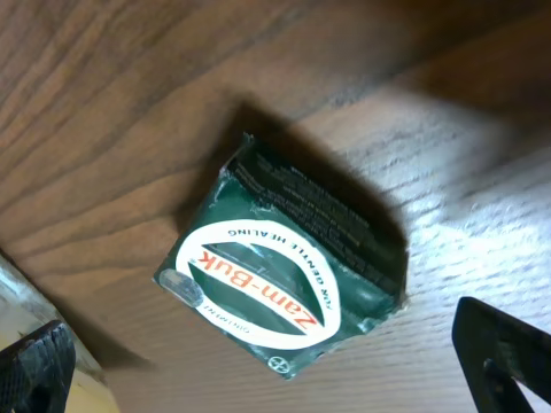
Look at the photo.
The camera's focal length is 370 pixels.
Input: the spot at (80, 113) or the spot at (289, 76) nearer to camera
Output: the spot at (289, 76)
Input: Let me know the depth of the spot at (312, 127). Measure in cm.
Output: 11 centimeters
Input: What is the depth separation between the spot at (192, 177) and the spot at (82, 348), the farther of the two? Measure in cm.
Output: 10 centimeters
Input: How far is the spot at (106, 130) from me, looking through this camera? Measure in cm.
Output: 13 centimeters
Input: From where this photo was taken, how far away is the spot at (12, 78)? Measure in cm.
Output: 14 centimeters
